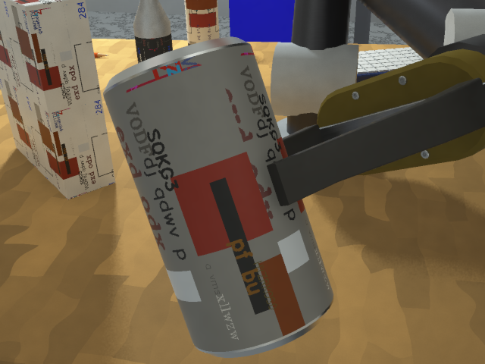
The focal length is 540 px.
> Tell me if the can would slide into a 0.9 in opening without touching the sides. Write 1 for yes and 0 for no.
0
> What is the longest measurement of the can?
Around 4.8 in, longest side.
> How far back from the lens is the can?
About 8.1 in.
